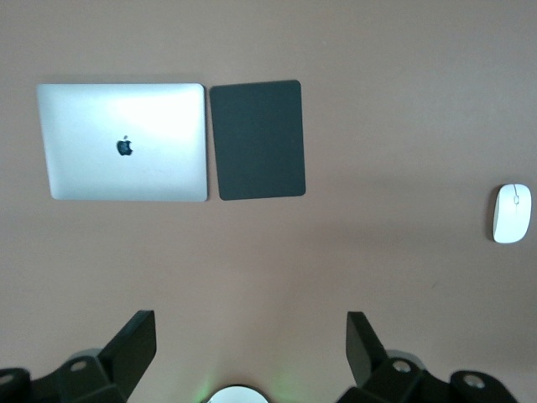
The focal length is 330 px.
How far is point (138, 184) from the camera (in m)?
0.611
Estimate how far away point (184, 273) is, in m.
0.649
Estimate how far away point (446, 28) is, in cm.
54.7
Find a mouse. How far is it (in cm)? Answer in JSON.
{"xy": [511, 212], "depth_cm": 58.8}
